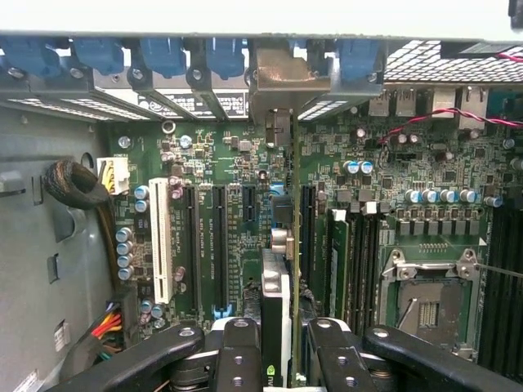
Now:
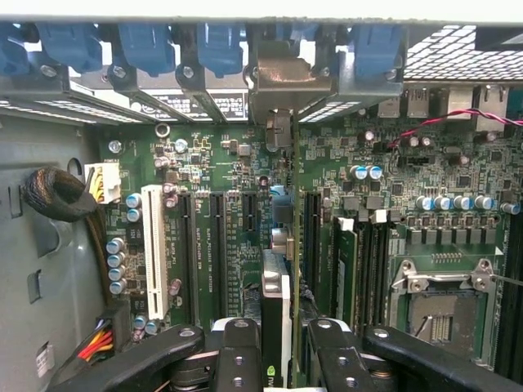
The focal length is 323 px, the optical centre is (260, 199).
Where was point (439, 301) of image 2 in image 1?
[426, 289]
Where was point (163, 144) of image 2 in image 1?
[169, 140]
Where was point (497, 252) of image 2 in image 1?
[481, 243]
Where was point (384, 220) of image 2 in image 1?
[374, 211]
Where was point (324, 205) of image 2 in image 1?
[319, 198]
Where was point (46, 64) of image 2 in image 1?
[75, 67]
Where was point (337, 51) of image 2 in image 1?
[326, 56]
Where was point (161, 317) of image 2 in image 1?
[166, 301]
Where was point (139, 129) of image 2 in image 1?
[147, 126]
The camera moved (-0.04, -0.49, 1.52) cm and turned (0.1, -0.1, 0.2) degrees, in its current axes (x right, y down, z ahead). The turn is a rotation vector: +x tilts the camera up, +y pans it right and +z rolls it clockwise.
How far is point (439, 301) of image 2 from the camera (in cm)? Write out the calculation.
In image 1: (426, 289)
Lens distortion: small
Without the rotation = (426, 289) rotated by (-0.1, 0.1, -0.2) degrees = (427, 289)
Shift in x = 427 - 439 = -12 px
Pixels from centre = 427 - 260 = 167 px
Depth = (focal length × move right - pixels from centre × move ahead) / shift = (323 × (-0.04) - 167 × 1.52) / (-12) = (-12.92 - 253.84) / (-12) = -266.76 / (-12) = 22.2 cm
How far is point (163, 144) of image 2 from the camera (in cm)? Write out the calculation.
In image 1: (169, 140)
Lens distortion: small
Without the rotation = (169, 140) rotated by (-0.1, 0.1, -0.2) degrees = (169, 141)
Shift in x = 169 - 163 = 6 px, too small to triangulate
Depth by eye ≈ 20.5 cm
